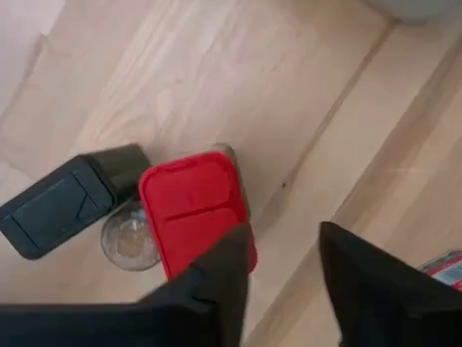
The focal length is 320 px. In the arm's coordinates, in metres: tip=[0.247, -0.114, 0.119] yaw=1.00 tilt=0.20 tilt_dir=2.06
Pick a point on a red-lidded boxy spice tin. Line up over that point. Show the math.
Red-lidded boxy spice tin: at (195, 207)
Spot straight below the gripper: (248, 178)
Error right in the picture ≈ -0.032 m
Error up in the picture ≈ 0.000 m
Picture right, in the arm's axes = (cos(yaw), sin(yaw)) = (cos(1.00), sin(1.00)) = (0.540, 0.841)
Picture up, in the arm's axes = (-sin(yaw), cos(yaw)) = (-0.841, 0.540)
Move = error right × picture right + error up × picture up = -0.032 × (0.540, 0.841) + 0.000 × (-0.841, 0.540) = (-0.017, -0.027) m
New position = tip + move = (0.247, -0.114) + (-0.017, -0.027) = (0.230, -0.141) m
Length of the move = √((-0.017)² + (-0.027)²) = 0.032 m
Lined up to begin with (within 0.02 m)? 0.032 ≥ 0.02, so no
